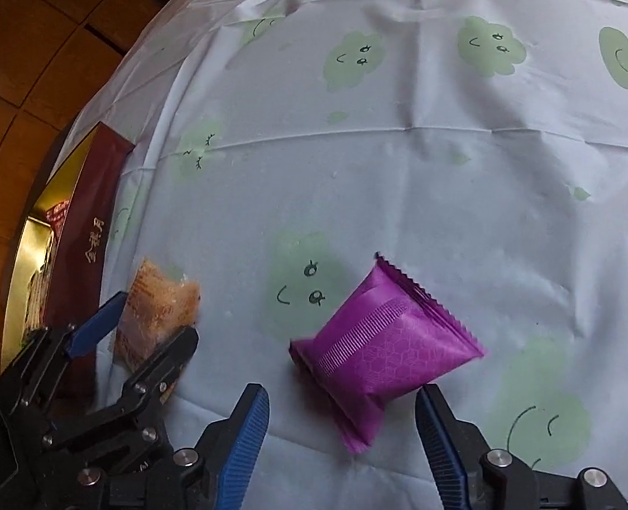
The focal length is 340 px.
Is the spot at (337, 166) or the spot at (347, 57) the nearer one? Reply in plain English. That's the spot at (337, 166).
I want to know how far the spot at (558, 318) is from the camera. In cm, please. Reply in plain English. Depth: 10.9 centimeters.
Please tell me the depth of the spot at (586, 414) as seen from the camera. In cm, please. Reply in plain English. Maybe 8.9 centimeters.
